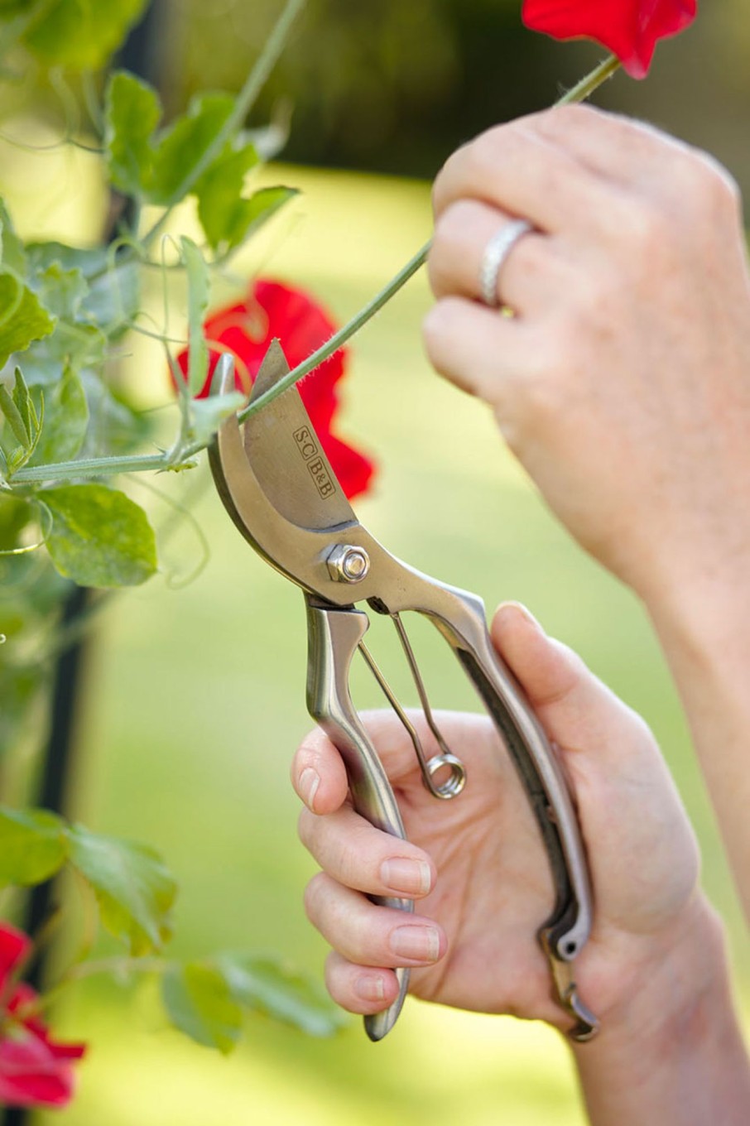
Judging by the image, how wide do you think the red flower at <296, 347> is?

4.7 cm

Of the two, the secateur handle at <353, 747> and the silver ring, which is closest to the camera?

the silver ring

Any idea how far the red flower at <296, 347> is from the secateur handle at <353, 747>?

13.3 cm

